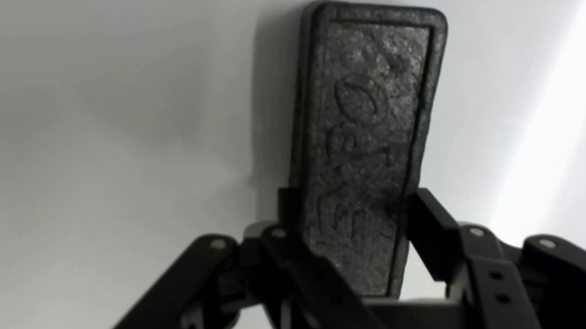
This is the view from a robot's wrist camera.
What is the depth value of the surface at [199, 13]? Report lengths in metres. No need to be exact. about 0.16 metres
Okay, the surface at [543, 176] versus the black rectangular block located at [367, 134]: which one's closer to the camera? the black rectangular block located at [367, 134]
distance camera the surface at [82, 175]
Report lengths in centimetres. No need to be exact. about 18 centimetres
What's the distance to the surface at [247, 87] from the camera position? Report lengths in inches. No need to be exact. about 7 inches
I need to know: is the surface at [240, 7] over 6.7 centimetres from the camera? yep
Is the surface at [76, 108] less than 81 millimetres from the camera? nope
